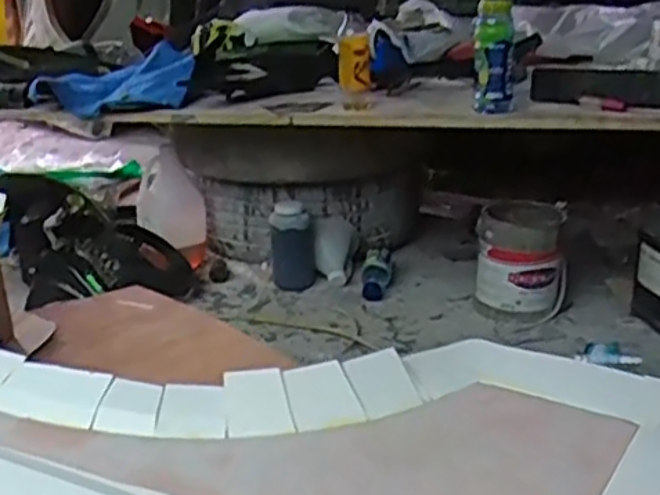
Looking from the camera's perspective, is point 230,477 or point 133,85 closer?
point 230,477

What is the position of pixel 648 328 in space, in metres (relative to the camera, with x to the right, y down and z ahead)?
(0.604, 0.154, 1.540)

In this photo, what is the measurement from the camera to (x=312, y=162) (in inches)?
69.46

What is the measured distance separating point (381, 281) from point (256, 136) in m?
0.434

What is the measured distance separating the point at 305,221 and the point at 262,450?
123.5cm

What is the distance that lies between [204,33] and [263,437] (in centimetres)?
190.2

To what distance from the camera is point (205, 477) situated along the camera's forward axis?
490 millimetres

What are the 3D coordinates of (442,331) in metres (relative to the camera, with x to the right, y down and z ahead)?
(0.221, 0.165, 1.581)

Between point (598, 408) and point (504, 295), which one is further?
point (504, 295)

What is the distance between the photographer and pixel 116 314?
106.3 cm

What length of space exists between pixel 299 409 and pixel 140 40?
1947 millimetres

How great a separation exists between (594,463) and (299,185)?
137.7cm

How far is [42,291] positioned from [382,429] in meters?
1.231

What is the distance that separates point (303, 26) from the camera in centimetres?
228.5

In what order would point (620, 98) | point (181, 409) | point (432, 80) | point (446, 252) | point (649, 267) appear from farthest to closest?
1. point (446, 252)
2. point (432, 80)
3. point (649, 267)
4. point (620, 98)
5. point (181, 409)

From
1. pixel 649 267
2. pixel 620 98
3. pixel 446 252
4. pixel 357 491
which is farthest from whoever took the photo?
pixel 446 252

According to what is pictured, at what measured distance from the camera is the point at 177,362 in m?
0.923

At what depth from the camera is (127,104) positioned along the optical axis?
1.650 meters

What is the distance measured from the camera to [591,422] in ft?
1.805

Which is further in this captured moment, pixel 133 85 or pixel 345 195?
pixel 345 195

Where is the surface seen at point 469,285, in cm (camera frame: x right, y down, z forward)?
(30.0, 8.2, 172.7)

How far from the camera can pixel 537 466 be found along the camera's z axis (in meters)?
0.501

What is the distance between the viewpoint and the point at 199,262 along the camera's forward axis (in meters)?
1.904
